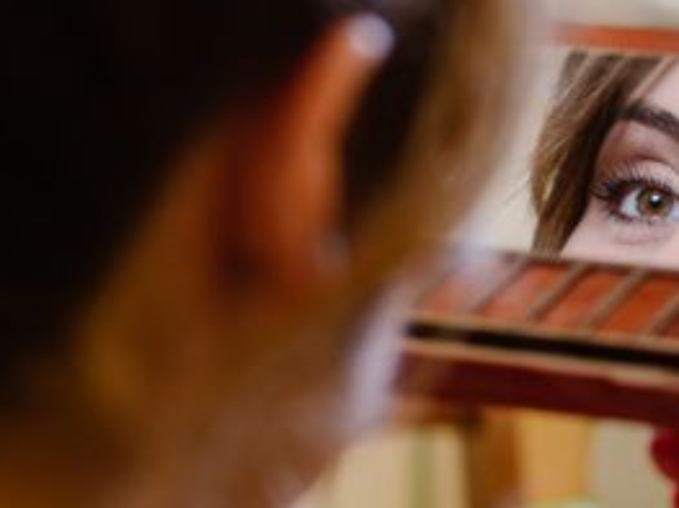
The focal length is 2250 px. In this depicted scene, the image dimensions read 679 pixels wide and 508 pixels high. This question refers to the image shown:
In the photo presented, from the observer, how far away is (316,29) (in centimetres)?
51

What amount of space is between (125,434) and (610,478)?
930 mm

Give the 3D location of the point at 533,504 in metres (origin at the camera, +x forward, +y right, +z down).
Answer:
(2.03, 0.18, 0.23)

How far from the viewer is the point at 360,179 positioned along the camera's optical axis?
57 centimetres

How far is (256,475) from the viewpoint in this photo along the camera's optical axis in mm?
642

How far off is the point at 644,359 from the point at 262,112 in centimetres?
25

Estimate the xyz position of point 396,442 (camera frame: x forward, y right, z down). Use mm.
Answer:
(2769, 70, 232)

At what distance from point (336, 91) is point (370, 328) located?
120 mm

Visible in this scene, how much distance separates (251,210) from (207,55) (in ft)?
0.14

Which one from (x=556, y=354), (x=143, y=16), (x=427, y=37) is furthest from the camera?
(x=556, y=354)

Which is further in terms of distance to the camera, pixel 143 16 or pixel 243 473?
pixel 243 473

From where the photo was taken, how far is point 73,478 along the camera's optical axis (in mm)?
532

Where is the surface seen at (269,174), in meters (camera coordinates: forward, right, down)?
(0.51, -0.02, -0.02)

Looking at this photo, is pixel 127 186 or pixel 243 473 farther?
pixel 243 473

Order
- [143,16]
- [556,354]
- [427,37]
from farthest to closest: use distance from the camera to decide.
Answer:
[556,354] > [427,37] > [143,16]

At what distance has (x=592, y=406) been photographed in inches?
29.5

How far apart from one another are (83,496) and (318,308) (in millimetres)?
75

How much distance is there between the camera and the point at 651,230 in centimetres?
87

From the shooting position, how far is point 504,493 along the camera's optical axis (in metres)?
2.01

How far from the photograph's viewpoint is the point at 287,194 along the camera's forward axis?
514 mm

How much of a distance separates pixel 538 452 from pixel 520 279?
1.29 metres

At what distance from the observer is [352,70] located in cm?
52
